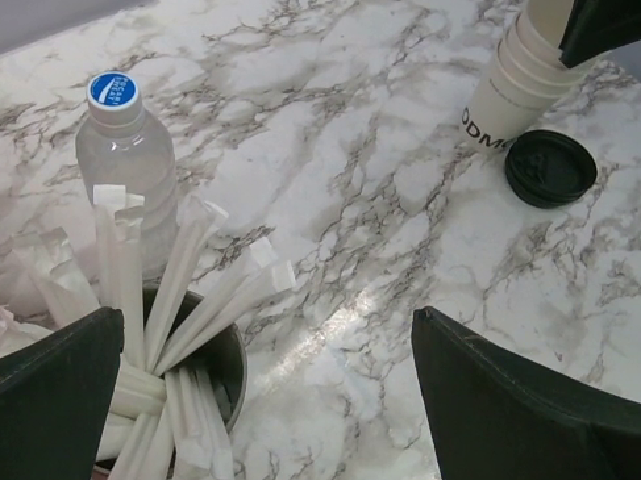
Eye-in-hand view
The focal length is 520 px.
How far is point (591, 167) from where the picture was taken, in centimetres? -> 58.3 cm
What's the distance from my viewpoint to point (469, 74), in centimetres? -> 66.5 cm
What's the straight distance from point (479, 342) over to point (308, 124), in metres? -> 0.488 m
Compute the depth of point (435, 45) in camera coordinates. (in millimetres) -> 677 mm
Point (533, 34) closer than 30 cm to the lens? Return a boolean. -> False
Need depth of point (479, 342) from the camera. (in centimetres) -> 11.2 cm
